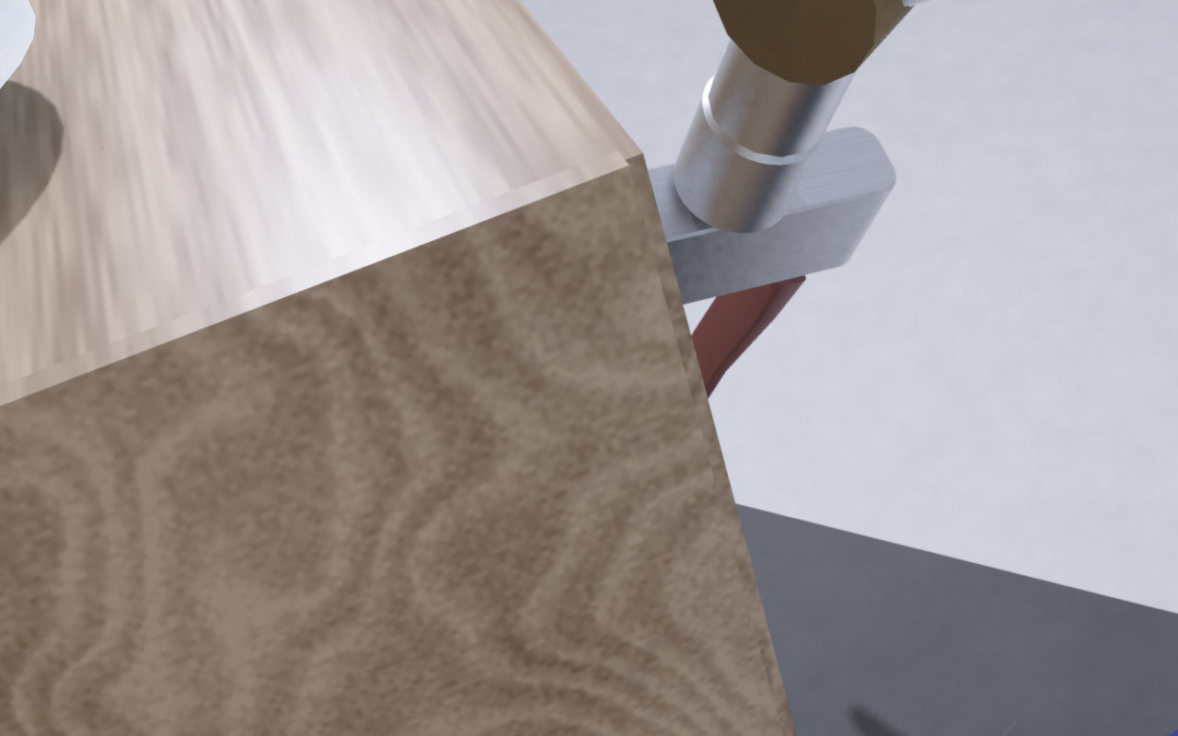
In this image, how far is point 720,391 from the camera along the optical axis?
2178mm

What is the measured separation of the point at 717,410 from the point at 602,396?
1.851 metres

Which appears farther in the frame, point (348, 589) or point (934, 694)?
point (934, 694)

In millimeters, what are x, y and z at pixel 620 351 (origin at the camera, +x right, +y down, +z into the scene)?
(6, -3, 299)

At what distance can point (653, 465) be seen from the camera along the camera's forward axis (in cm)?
31.5

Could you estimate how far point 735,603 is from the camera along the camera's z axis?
0.339 meters

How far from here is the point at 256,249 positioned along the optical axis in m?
0.291

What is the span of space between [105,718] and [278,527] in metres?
0.049

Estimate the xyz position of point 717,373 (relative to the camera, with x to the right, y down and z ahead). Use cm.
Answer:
(5.3, 0.2, 70.3)

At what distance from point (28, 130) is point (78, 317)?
0.089m

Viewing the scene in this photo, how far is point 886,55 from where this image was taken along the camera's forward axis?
9.154ft

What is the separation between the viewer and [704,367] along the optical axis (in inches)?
27.97

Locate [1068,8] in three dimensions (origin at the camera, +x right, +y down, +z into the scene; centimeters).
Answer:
(78.3, -58.7, 276.4)

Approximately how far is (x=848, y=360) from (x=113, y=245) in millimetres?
1904

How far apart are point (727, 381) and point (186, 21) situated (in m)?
1.827

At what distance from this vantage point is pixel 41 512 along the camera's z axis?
281 millimetres

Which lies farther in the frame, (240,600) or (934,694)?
(934,694)

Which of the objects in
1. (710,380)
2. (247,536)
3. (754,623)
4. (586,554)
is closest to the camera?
(247,536)

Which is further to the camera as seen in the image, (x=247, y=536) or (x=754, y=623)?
(x=754, y=623)

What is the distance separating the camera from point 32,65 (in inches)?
15.29

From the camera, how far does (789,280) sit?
0.647 m

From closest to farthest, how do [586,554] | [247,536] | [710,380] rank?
[247,536] → [586,554] → [710,380]

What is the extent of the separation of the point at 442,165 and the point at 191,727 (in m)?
0.114
